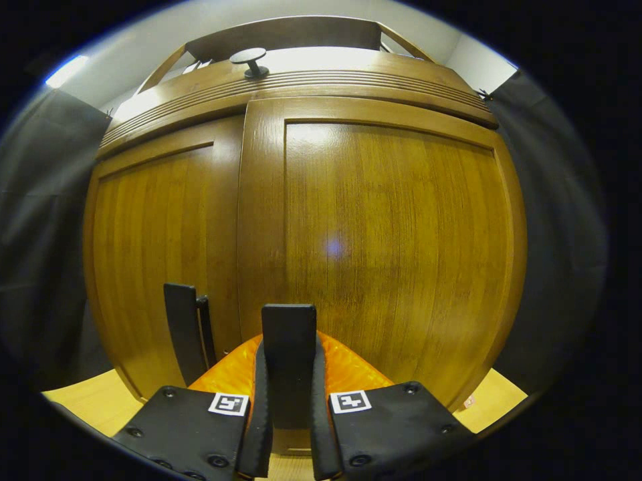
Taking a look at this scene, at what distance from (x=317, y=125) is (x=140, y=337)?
1.094 ft

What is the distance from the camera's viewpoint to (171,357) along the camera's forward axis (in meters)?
0.167

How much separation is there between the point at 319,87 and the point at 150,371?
449 mm

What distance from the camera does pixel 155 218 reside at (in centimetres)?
17.1

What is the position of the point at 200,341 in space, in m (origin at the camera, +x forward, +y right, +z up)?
(0.132, -0.092, -0.092)

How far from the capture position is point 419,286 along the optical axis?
15.4 centimetres

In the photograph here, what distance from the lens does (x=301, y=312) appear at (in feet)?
0.362

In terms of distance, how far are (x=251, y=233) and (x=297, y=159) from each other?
75 mm

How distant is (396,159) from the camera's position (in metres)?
0.157

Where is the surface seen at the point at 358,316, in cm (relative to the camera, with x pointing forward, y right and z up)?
(15.5, 3.0, -6.6)

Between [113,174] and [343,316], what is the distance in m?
0.341

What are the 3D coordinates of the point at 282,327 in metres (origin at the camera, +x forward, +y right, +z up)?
(0.107, -0.020, -0.054)

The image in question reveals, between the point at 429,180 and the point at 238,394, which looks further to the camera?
the point at 429,180

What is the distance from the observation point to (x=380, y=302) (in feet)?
0.507

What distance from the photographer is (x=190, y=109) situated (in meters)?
0.169

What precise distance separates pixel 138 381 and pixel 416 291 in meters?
0.421

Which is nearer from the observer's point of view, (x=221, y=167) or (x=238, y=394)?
(x=238, y=394)

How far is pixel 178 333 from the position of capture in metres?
0.130

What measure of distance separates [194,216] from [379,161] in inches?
6.69

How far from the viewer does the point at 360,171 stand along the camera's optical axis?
0.514ft
